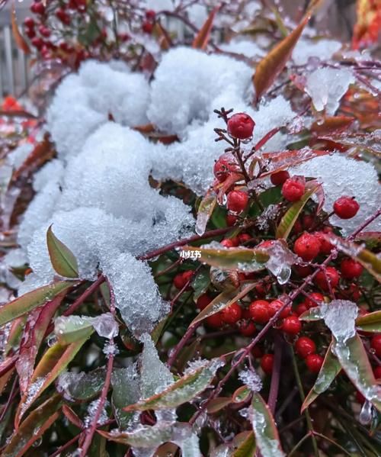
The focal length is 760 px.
The red berry near (241, 126) appears at a camera distance of 20.4 centimetres.
As far as I can tell, the red leaf near (205, 31) is 31.5 centimetres from the camera.
The direct distance between the green leaf near (180, 388) and the red berry near (241, 126) works out to 7.1 centimetres.
